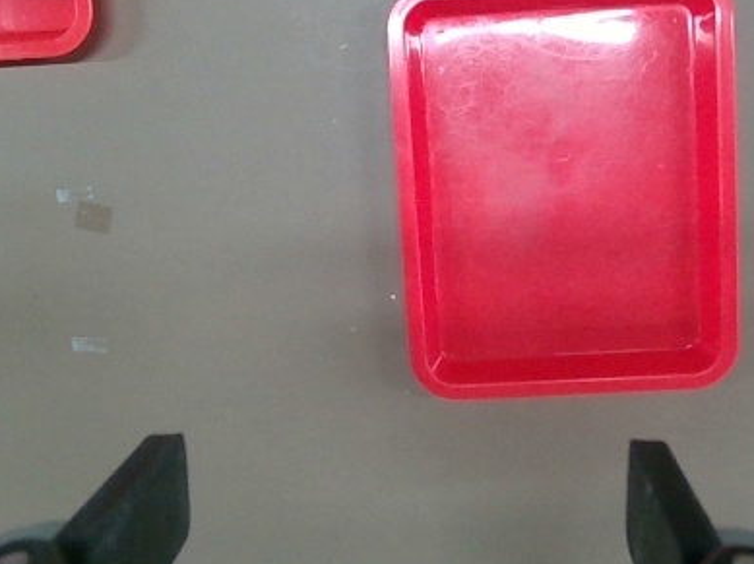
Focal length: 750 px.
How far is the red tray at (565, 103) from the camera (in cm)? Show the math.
True size: about 26.2 cm
Edge pixels: (400, 192), (735, 175)
Size in the image = sqrt((735 - 400)^2 + (192 - 175)^2) = 335 px
Distance from the camera = focal length * true size / size in the image = 750 * 26.2 / 335 = 58.7 cm
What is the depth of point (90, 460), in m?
0.659
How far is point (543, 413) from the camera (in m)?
0.640
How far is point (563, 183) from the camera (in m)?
0.614
